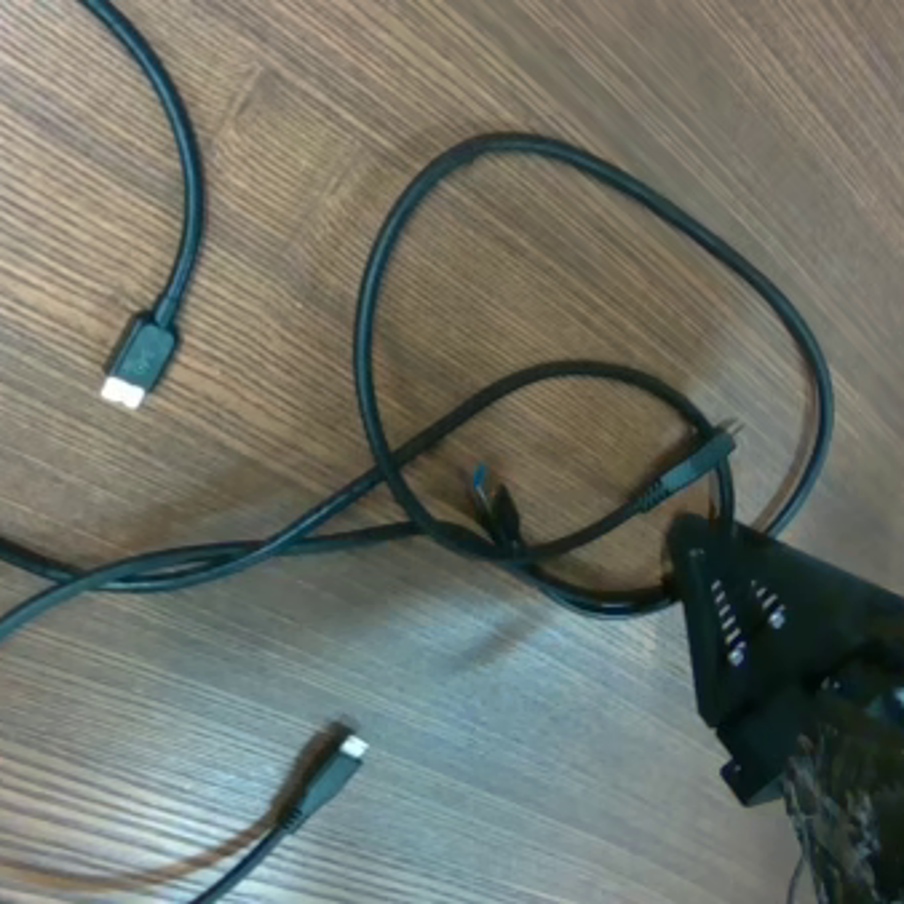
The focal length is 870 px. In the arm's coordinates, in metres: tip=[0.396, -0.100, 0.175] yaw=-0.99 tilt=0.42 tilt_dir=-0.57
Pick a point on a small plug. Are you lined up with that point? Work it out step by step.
Small plug: pixel (148, 346)
Going straight down, the gripper lands at: (154, 371)
Error right in the picture ≈ -0.001 m
Error up in the picture ≈ 0.007 m
Picture right, in the arm's axes = (cos(yaw), sin(yaw)) = (cos(-0.99), sin(-0.99)) = (0.549, -0.836)
Picture up, in the arm's axes = (-sin(yaw), cos(yaw)) = (0.836, 0.549)
Move = error right × picture right + error up × picture up = -0.001 × (0.549, -0.836) + 0.007 × (0.836, 0.549) = (0.005, 0.005) m
Target = tip + move = (0.396, -0.100) + (0.005, 0.005) = (0.401, -0.095) m
Length of the move = √(0.005² + 0.005²) = 0.007 m
Lined up (within 0.02 m)? 0.007 < 0.02, so yes
